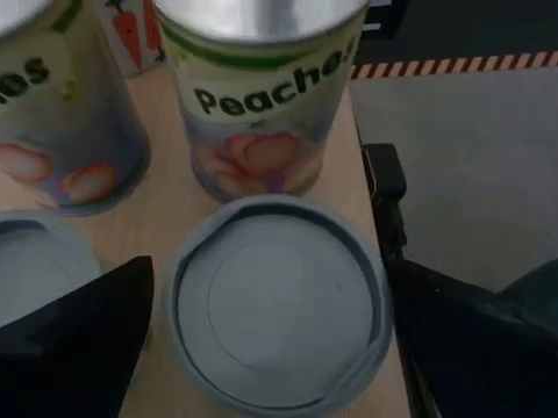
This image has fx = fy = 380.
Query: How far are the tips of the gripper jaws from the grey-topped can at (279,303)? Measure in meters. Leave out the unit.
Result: 0.008
